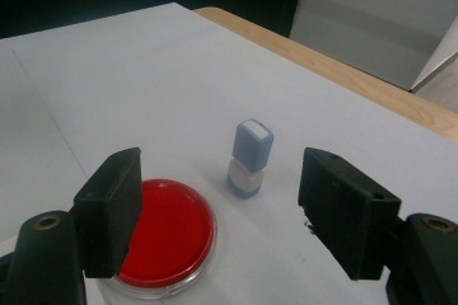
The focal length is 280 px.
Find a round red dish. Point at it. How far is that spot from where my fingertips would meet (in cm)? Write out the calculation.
Where the fingertips would meet: at (218, 168), depth ≈ 11.2 cm
Round red dish: at (172, 244), depth ≈ 17.3 cm
Ahead = object depth − fingertip depth = 17.3 − 11.2 = 6.1 cm
Right of the fingertips ≈ -2.4 cm
Down from the fingertips ≈ 5.1 cm
Straight-line distance = √(ahead² + right² + down²) = √(6.1² + (-2.4)² + 5.1²) = 8.3 cm
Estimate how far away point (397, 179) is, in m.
0.230
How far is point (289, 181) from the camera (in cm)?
22.7
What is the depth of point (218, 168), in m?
0.235
